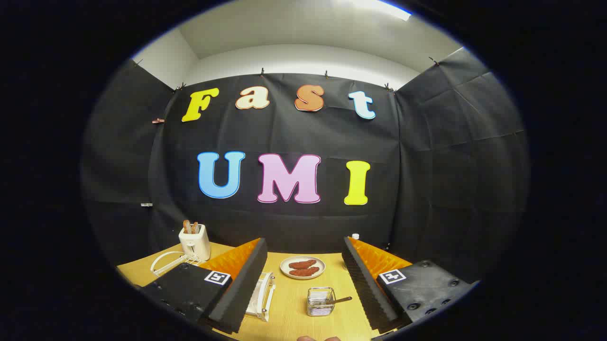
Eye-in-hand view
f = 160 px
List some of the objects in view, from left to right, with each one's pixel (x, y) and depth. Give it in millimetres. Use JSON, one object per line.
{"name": "white toaster", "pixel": [198, 244], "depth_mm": 481}
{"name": "colorful letter cutout", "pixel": [200, 100], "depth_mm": 780}
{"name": "colorful letter cutout", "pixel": [206, 160], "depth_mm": 766}
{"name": "colorful letter cutout", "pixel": [255, 97], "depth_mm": 829}
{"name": "colorful letter cutout", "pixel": [304, 173], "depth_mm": 822}
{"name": "colorful letter cutout", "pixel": [309, 99], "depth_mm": 870}
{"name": "colorful letter cutout", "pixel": [358, 169], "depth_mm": 880}
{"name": "colorful letter cutout", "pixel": [361, 101], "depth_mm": 912}

